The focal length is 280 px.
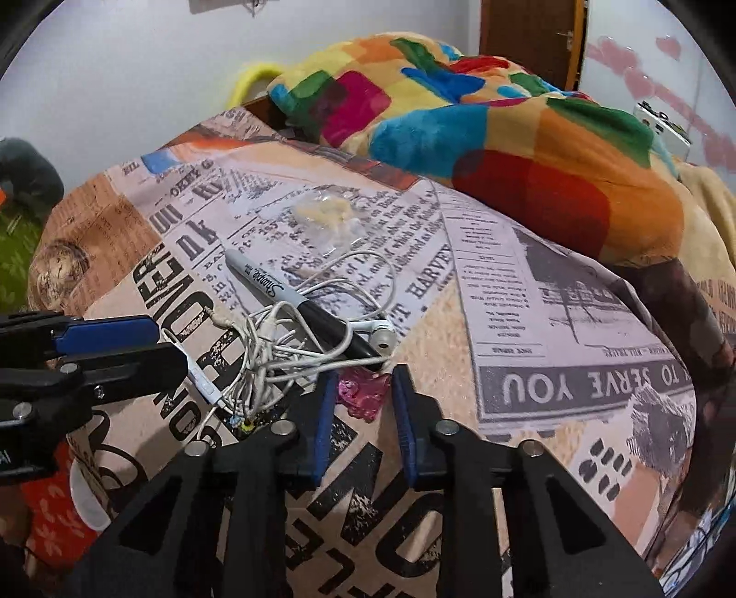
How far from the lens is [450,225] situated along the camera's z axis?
0.607 ft

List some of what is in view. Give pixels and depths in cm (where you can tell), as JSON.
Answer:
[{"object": "pink crinkled wrapper", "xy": [364, 391], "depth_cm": 12.3}, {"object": "green floor mat", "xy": [19, 258]}, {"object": "colourful patchwork blanket", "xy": [506, 129], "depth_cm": 21.9}, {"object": "clear crumpled plastic wrapper", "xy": [329, 219]}]

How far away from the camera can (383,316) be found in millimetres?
147

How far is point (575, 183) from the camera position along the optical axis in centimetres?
19.2

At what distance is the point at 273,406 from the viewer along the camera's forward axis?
0.123 metres

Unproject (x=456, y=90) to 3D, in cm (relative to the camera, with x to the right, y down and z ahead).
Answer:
(17.5, -38.1, 37.8)

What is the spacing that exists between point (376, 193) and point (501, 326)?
0.139m

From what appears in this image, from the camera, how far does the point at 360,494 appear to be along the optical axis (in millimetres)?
98

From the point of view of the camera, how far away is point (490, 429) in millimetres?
108

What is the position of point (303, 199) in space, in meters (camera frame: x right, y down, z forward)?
(-0.045, -0.087, 0.220)

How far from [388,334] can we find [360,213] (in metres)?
0.103

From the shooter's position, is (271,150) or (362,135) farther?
(362,135)

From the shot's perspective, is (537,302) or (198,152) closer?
(537,302)

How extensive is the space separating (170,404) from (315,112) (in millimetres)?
519

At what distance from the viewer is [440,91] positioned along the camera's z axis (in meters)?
0.376

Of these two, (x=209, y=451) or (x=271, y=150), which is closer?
(x=209, y=451)

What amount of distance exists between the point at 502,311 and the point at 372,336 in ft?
0.242

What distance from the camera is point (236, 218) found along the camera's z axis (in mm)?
220
